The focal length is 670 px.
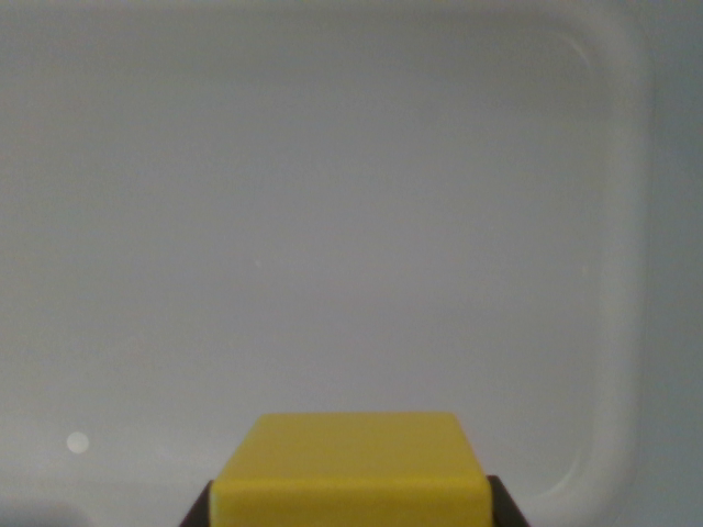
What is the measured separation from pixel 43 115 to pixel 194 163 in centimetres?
11.1

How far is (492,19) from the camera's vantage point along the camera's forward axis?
46.0cm

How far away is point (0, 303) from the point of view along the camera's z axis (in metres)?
0.484

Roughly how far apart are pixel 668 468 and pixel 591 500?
0.190ft

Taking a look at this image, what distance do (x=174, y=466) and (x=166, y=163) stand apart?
21.7cm

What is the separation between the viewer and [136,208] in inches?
18.77

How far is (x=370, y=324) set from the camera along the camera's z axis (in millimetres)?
476

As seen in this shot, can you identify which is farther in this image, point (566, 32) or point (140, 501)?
point (140, 501)

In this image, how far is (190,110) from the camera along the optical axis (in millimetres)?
471

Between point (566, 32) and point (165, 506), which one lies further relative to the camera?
point (165, 506)

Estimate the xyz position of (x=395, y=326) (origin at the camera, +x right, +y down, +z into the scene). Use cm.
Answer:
(2.8, 4.0, 47.5)

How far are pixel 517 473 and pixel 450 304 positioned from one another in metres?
0.129

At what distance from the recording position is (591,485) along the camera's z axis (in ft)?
1.561

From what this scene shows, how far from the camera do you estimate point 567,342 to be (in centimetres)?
47.1

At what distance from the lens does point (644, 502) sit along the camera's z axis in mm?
476

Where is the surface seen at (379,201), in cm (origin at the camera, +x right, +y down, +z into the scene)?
(1.6, -4.9, 47.0)

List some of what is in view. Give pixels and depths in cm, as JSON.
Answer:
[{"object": "pale grey tray", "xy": [615, 219], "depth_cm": 46.5}]
